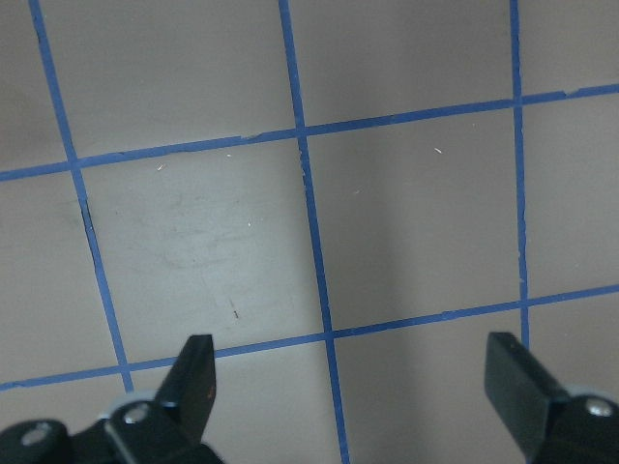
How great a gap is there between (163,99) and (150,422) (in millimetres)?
426

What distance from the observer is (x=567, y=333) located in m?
0.565

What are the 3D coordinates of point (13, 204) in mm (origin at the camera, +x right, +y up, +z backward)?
(-320, 28, -474)

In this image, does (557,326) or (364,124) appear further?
(557,326)

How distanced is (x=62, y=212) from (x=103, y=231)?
45mm

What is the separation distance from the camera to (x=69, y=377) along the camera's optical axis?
52.1 centimetres

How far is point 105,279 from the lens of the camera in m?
0.500

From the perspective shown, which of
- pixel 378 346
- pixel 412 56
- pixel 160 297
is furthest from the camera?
pixel 378 346

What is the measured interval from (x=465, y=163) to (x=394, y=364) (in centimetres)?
25.4

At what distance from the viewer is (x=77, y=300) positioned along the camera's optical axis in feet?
1.647

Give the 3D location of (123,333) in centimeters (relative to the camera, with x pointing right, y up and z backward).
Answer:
(-22.1, -11.7, -51.5)

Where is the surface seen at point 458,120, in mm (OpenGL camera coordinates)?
(155, 121, -494)

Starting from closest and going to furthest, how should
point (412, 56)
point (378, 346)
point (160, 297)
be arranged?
point (412, 56), point (160, 297), point (378, 346)

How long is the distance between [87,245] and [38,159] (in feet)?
0.331

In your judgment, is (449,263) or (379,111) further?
(449,263)

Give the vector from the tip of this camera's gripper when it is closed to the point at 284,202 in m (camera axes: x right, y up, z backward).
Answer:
(-0.047, 0.070, -0.339)

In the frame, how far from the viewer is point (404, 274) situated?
20.80 inches

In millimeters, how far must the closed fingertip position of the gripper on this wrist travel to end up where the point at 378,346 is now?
405

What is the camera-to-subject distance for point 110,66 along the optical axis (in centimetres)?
45.3

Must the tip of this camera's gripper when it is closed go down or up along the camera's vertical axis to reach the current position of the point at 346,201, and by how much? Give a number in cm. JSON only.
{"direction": "up", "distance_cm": 7.1}

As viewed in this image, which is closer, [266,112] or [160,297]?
[266,112]

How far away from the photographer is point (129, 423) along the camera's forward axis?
0.309ft

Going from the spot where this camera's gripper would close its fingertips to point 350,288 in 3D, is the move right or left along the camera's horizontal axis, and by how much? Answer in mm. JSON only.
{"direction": "right", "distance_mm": 27}

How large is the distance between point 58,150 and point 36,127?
0.100ft

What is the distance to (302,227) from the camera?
506 mm

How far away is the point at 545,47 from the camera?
19.07 inches

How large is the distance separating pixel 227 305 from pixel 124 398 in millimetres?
168
